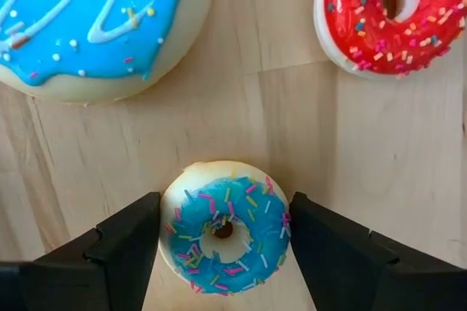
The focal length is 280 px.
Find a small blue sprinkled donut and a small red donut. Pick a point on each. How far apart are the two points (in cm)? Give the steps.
Small blue sprinkled donut: pixel (223, 228), depth ~ 9.7 cm
Small red donut: pixel (388, 36), depth ~ 8.8 cm
Difference in the image plane ~ 8.1 cm
Depth difference = 9.7 - 8.8 = 0.9 cm
Distance = sqrt(difference in the image plane**2 + depth difference**2) = sqrt(8.1**2 + 0.9**2) = 8.1 cm
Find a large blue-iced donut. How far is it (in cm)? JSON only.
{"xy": [71, 36], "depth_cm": 7.5}
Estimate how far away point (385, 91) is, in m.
0.117
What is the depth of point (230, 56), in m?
0.109
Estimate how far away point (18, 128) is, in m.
0.106
